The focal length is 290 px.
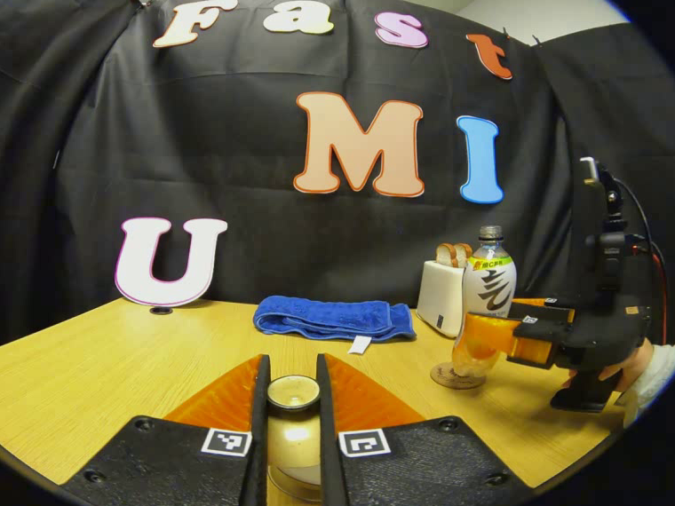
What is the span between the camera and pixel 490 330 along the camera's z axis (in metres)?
0.239

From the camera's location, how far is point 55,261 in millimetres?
483

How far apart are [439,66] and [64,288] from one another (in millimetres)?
1371

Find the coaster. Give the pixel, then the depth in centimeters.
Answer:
(453,380), 34.7 centimeters

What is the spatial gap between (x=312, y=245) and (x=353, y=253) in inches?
4.34

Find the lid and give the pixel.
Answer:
(292, 392)

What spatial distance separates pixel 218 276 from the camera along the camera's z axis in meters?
0.712

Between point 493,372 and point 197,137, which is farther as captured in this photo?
point 197,137

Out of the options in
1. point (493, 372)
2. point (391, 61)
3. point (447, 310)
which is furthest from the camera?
point (391, 61)

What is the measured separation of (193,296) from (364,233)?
462mm

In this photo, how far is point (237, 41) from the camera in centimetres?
61.3

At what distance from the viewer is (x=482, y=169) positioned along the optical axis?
730 mm

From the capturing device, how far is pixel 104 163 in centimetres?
56.9

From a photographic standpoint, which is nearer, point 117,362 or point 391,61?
point 117,362

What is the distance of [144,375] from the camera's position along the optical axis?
280 mm

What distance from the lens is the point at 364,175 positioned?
2.301 feet

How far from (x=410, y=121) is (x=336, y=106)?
0.701 ft

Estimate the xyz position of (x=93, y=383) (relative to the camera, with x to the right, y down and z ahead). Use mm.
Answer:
(-284, 195, 214)

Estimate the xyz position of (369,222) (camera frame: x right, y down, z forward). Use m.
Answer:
(0.084, -0.088, 0.723)
